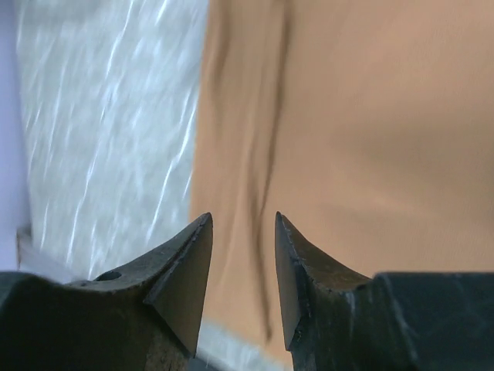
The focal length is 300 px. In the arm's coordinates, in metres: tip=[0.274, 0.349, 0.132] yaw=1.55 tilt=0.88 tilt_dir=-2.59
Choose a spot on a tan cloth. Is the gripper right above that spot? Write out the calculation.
Tan cloth: pixel (345, 120)
Spot straight below the gripper: (327, 186)
Gap right in the picture ~ 0.012 m
Gap up in the picture ~ 0.052 m
Picture right, in the arm's axes = (cos(yaw), sin(yaw)) = (cos(1.55), sin(1.55)) = (0.021, 1.000)
Picture up, in the arm's axes = (-sin(yaw), cos(yaw)) = (-1.000, 0.021)
Move = gap right * picture right + gap up * picture up = 0.012 * (0.021, 1.000) + 0.052 * (-1.000, 0.021) = (-0.052, 0.013) m
Target = tip + move = (0.274, 0.349) + (-0.052, 0.013) = (0.222, 0.362) m
Distance to move = sqrt((-0.052)**2 + 0.013**2) = 0.054 m
Lined up (within 0.02 m)? 0.054 >= 0.02, so no
